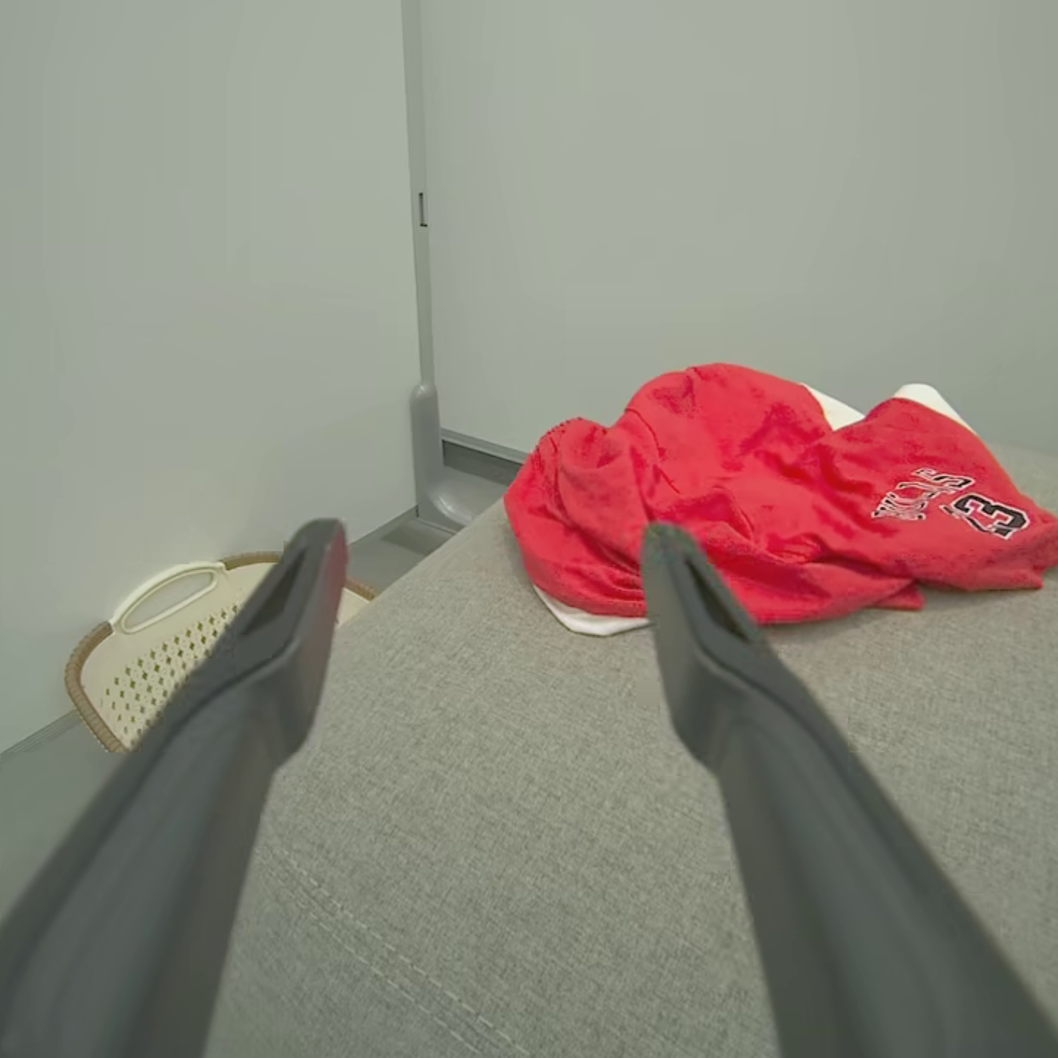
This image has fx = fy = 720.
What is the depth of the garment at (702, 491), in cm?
35.0
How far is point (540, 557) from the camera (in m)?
0.333
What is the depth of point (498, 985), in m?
0.213
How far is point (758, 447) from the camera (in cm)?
44.0
